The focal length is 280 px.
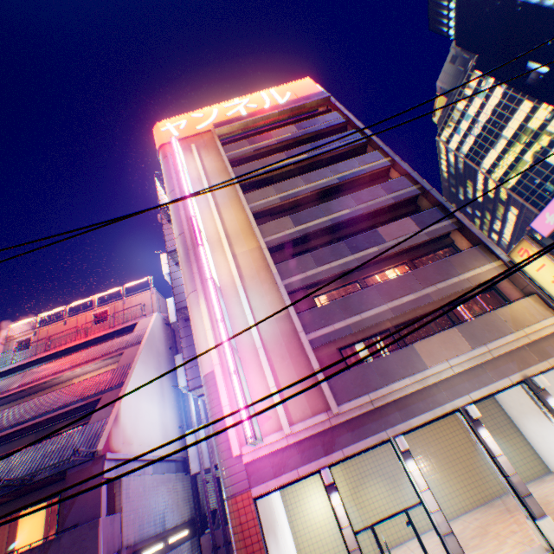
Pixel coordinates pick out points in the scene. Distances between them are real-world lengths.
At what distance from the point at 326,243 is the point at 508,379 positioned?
34.6ft

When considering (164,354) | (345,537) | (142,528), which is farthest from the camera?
(164,354)

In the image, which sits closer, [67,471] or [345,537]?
[345,537]

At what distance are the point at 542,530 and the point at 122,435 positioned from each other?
14.9m

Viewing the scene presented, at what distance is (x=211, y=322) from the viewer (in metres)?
13.5

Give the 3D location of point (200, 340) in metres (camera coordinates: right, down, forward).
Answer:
(-3.64, 3.03, 13.17)

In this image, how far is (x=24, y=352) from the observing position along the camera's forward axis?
20031 mm

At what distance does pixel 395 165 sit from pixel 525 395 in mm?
15011

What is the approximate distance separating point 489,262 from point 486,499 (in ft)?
40.3

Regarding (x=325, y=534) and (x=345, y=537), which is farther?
(x=325, y=534)

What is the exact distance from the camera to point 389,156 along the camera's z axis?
60.8ft

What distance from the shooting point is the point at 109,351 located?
56.4 ft

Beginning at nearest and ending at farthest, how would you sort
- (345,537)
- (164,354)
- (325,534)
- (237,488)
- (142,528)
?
(345,537) < (237,488) < (142,528) < (325,534) < (164,354)

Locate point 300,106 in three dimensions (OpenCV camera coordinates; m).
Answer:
(1.99, -14.21, 23.14)

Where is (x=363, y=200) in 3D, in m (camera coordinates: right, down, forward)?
(5.17, -4.60, 16.64)

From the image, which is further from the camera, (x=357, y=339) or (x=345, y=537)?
(x=357, y=339)

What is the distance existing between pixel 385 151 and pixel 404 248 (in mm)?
8293

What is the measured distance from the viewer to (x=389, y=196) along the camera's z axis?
1655 centimetres

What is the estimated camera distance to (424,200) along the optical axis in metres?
17.0

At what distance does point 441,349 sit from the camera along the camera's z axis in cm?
1138

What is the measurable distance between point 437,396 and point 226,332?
8.57 m

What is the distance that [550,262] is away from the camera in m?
11.1

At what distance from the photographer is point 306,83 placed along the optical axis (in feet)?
85.7
